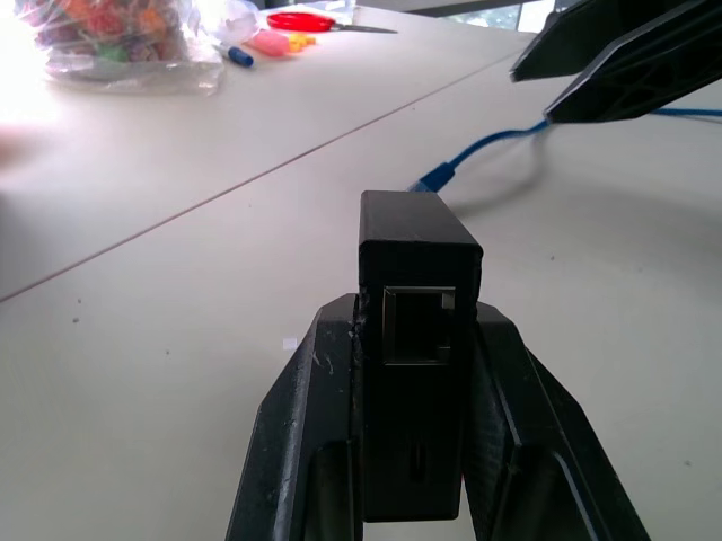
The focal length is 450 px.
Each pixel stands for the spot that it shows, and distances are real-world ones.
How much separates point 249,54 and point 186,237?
11.69 inches

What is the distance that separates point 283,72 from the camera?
417 millimetres

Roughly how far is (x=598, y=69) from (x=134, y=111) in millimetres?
320

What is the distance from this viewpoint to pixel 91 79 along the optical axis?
1.256 feet

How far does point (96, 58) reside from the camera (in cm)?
38.6

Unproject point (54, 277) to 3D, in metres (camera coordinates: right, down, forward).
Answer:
(-0.131, 0.002, 0.187)

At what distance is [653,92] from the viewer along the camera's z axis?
131 mm

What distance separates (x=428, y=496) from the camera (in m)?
0.079

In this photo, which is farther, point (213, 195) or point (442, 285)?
point (213, 195)

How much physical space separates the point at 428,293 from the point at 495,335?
0.047 ft

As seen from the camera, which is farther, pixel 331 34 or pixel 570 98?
pixel 331 34

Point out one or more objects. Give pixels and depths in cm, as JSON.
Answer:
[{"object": "small black box", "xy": [417, 259], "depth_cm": 7.2}]

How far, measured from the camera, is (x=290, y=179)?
25.2 cm

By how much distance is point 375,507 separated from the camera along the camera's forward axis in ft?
0.264

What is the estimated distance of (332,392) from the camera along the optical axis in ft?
0.209

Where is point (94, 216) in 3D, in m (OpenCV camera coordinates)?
(-0.136, -0.028, 0.224)

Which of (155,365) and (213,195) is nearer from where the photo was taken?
(155,365)
